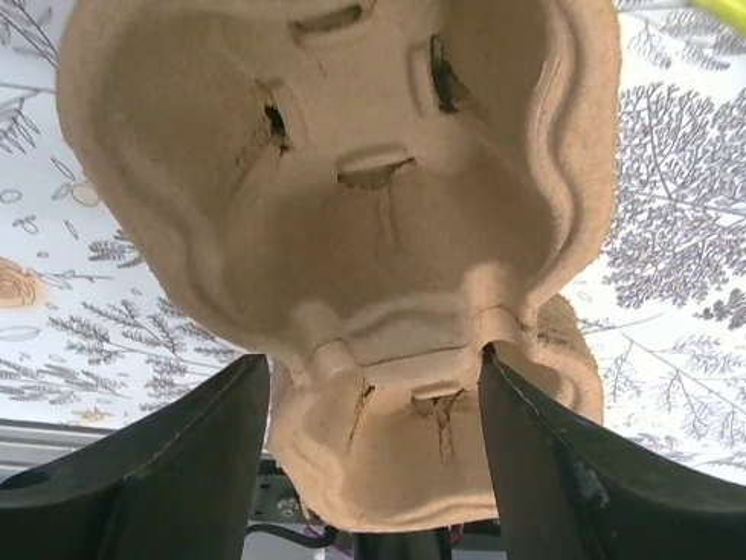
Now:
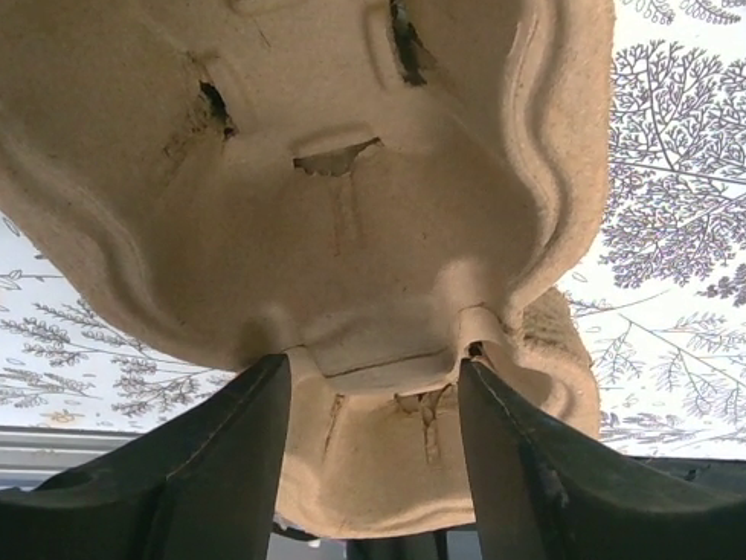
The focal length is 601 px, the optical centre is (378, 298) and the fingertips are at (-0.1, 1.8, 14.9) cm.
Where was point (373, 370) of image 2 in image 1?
[404, 361]
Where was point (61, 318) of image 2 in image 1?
[105, 317]
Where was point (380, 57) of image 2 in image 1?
[420, 88]
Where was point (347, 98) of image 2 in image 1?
[388, 122]
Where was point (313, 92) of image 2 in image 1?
[360, 116]
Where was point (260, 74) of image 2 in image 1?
[316, 99]
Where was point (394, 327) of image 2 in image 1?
[425, 321]
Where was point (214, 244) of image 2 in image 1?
[269, 245]
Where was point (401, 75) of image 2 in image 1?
[437, 104]
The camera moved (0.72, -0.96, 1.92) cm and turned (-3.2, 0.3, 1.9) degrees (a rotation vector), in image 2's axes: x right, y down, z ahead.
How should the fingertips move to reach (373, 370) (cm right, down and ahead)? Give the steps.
In image 1: (404, 361)
Lens distortion: small
Corrected for the turn = (404, 361) rotated by (3.2, -0.3, -1.9) degrees = (402, 326)
Parallax in y = 326 - 370 = -44 px
Pixels from centre = 326 - 298 = 28 px
Depth = (focal length · move down - pixels from centre · move ahead) / parallax = (601 · (-0.96) - 28 · 1.92) / (-44) = (-576.96 - 53.76) / (-44) = -630.72 / (-44) = 14.3 cm
Right of the camera = (x - centre x) · depth / focal length = (373 - 378) · 14.3 / 601 = -0.1 cm
Down from the camera = (y - centre y) · depth / focal length = (370 - 298) · 14.3 / 601 = 1.7 cm
Offset = (right, down, depth) - fingertips = (-0.1, 1.7, 14.3) - (-0.1, 1.8, 14.9) = (0.0, -0.1, -0.6) cm
Between the fingers? yes
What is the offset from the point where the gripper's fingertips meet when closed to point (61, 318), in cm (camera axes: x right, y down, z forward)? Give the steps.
In image 1: (105, 317)
Lens distortion: small
Corrected for the turn = (105, 317) rotated by (3.2, -0.3, -1.9) degrees = (102, 293)
Parallax in x = 102 - 61 = 41 px
Pixels from centre = 102 - 378 = -276 px
Depth = (focal length · move right - pixels from centre · move ahead) / parallax = (601 · 0.72 - (-276) · 1.92) / 41 = (432.72 - (-529.92)) / 41 = 962.64 / 41 = 23.5 cm
Right of the camera = (x - centre x) · depth / focal length = (61 - 378) · 23.5 / 601 = -12.4 cm
Down from the camera = (y - centre y) · depth / focal length = (318 - 298) · 23.5 / 601 = 0.8 cm
Offset = (right, down, depth) - fingertips = (-12.4, 0.8, 23.5) - (-0.1, 1.8, 14.9) = (-12.3, -1.0, 8.6) cm
Between the fingers? no
